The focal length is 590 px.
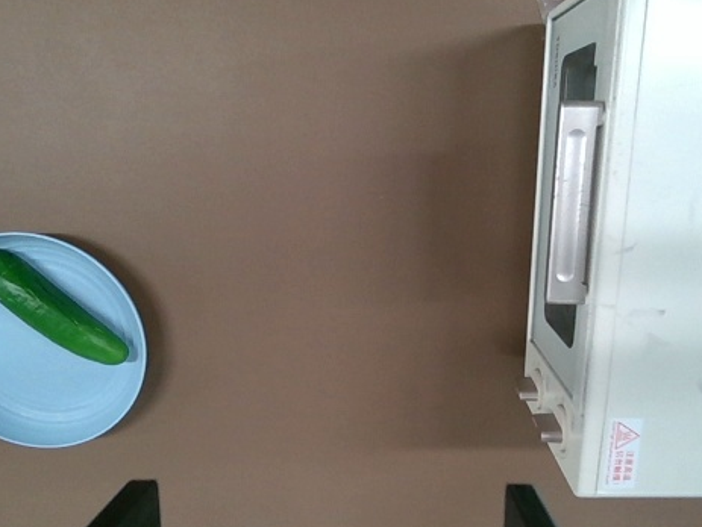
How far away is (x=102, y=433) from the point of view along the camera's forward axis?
2.068 feet

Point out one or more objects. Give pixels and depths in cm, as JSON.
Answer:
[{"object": "oven door", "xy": [572, 202], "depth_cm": 37.6}]

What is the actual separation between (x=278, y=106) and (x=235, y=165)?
6.9 centimetres

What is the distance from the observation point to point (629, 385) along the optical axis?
14.94 inches

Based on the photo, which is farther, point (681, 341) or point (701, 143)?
point (681, 341)

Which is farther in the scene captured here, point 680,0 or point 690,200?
point 690,200

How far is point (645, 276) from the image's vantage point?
0.363m

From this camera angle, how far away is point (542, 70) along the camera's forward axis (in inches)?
21.13

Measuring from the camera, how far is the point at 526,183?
56.0cm

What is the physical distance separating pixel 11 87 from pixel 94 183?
0.366 ft

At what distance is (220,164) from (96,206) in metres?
0.129

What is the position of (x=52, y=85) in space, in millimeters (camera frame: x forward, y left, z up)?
(555, 275, 164)

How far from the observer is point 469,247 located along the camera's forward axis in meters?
0.575

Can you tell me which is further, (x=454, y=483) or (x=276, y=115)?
(x=454, y=483)

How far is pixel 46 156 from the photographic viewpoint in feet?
1.869

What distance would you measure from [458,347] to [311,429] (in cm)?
18.0

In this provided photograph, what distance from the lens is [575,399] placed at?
40.8 cm

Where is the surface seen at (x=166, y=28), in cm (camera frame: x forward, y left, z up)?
(54.2, 16.7, 21.3)
